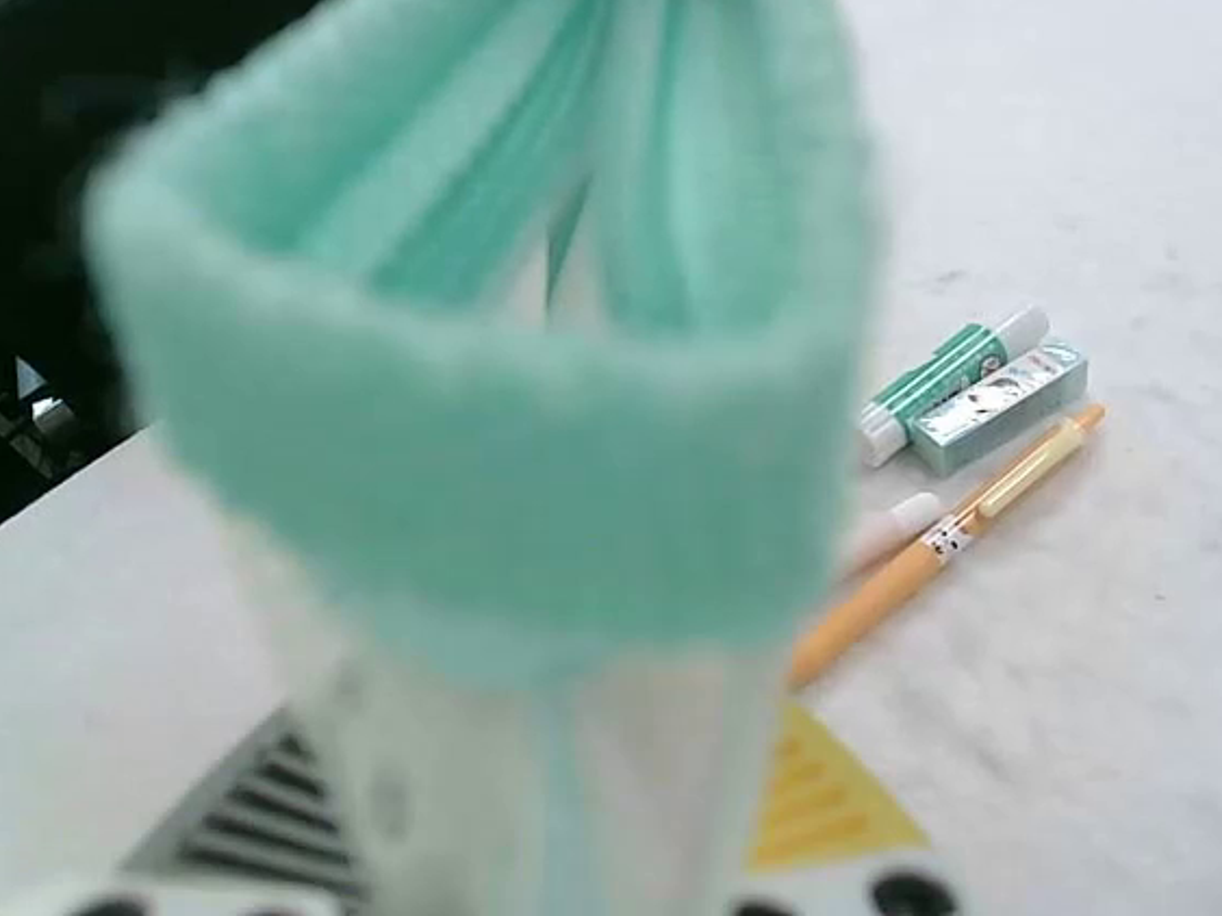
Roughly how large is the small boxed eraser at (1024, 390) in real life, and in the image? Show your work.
Actual size ≈ 6.2 cm
Edges: (919, 455), (1082, 356)
Size in pixels = √((1082 - 919)² + (455 - 356)²) = 191 px
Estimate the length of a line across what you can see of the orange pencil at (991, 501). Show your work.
Actual size ≈ 13.8 cm
Edges: (787, 673), (1104, 408)
Size in pixels = √((1104 - 787)² + (673 - 408)²) = 413 px
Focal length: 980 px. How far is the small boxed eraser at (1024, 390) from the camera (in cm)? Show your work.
Depth = focal length · actual size / size in pixels = 980 · 6.2 / 191 = 31.8 cm
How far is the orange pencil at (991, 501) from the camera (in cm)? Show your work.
Depth = focal length · actual size / size in pixels = 980 · 13.8 / 413 = 32.7 cm
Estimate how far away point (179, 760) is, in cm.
35.2
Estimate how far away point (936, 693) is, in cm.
27.8
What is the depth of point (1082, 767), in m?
0.253
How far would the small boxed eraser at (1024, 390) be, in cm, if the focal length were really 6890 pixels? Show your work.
Depth = focal length · actual size / size in pixels = 6890 · 6.2 / 191 = 223.7 cm
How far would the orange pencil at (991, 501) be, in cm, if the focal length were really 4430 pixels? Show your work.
Depth = focal length · actual size / size in pixels = 4430 · 13.8 / 413 = 148.0 cm
